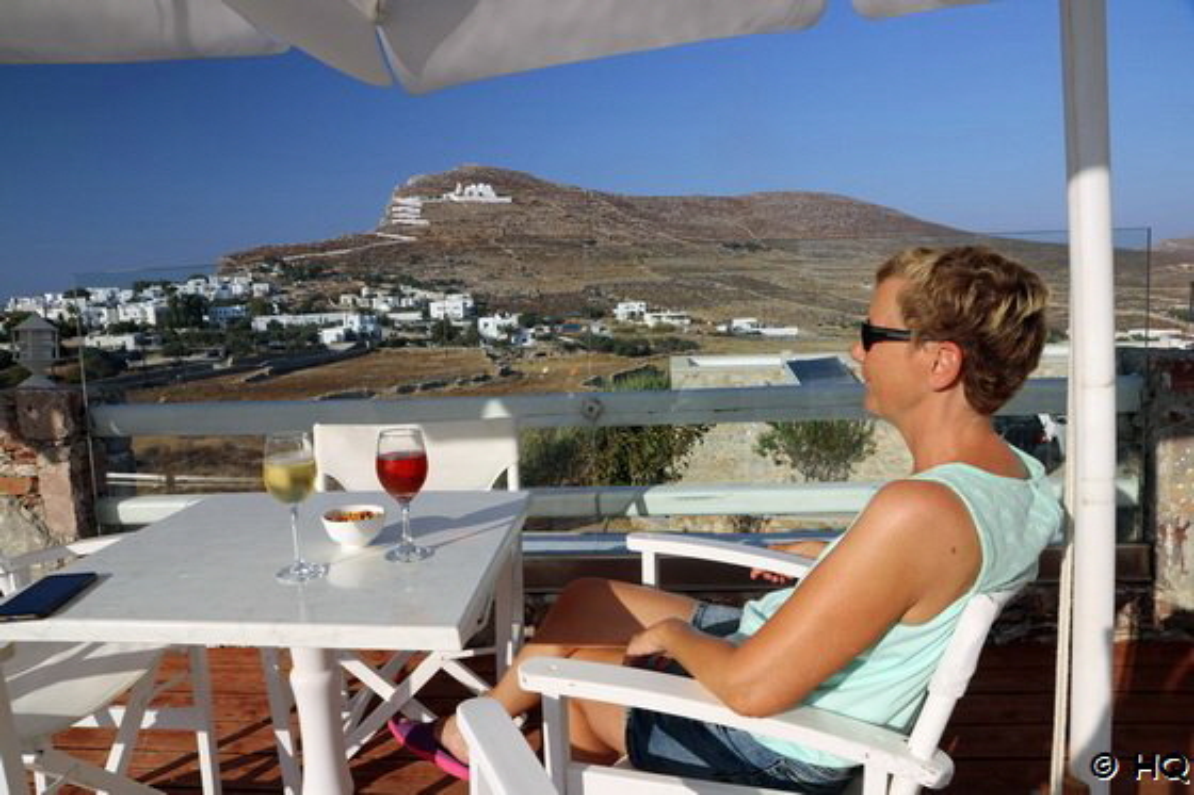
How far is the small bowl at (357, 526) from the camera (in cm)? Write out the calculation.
Edges: (322, 524), (384, 524)
True size: about 12.2 cm
Size in pixels = 384 - 322 = 62 px
Focal length: about 840 px
Distance = focal length * true size / size in pixels = 840 * 12.2 / 62 = 165.3 cm
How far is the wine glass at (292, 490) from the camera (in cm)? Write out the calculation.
Edges: (285, 433), (301, 582)
True size: about 27.0 cm
Size in pixels = sqrt((301 - 285)^2 + (582 - 433)^2) = 150 px
Distance = focal length * true size / size in pixels = 840 * 27.0 / 150 = 151.2 cm
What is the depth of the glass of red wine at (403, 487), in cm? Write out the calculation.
Edges: (397, 427), (412, 561)
True size: about 25.0 cm
Size in pixels = sqrt((412 - 397)^2 + (561 - 427)^2) = 135 px
Distance = focal length * true size / size in pixels = 840 * 25.0 / 135 = 155.6 cm
